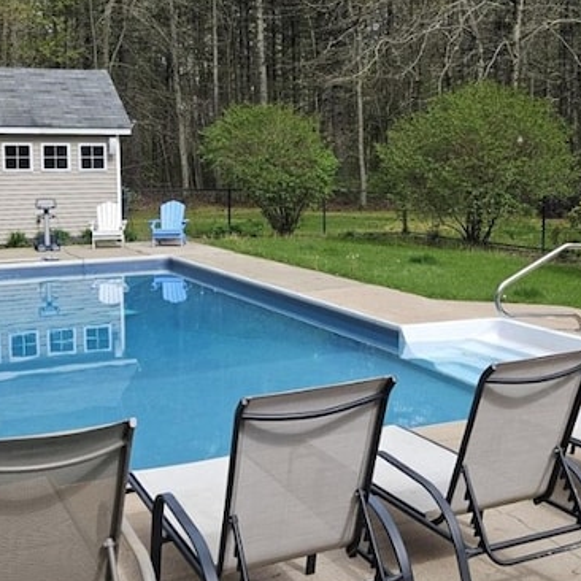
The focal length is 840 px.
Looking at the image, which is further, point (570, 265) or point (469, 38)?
point (469, 38)

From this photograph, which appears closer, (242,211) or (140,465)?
(140,465)

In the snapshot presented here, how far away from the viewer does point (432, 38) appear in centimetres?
1881

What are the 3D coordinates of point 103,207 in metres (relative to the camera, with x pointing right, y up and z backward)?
(-3.40, 1.53, -15.34)

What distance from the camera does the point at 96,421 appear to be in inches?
257

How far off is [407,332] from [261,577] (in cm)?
486

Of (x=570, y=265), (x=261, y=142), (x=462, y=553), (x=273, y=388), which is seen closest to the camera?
(x=462, y=553)

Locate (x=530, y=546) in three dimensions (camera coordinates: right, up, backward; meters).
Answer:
(0.94, -1.00, -3.38)

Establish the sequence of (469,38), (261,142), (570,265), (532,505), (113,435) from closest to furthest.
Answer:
(113,435), (532,505), (570,265), (261,142), (469,38)

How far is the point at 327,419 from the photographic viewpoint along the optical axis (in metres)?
2.55

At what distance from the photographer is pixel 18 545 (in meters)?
2.28

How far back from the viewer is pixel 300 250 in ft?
46.2

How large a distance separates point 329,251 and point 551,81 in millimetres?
11868

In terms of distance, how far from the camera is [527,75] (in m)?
21.3

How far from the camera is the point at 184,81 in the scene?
2711 cm

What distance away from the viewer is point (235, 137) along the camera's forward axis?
1619cm

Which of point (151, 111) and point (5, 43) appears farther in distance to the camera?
point (151, 111)

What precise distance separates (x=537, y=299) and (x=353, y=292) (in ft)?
6.70

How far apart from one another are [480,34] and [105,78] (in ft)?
26.2

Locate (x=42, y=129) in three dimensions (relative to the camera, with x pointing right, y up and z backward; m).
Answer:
(-4.62, 3.00, -15.53)

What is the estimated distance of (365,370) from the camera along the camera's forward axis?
7.59m

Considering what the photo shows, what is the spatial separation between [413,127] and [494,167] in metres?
1.92

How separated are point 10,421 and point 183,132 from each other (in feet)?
63.3
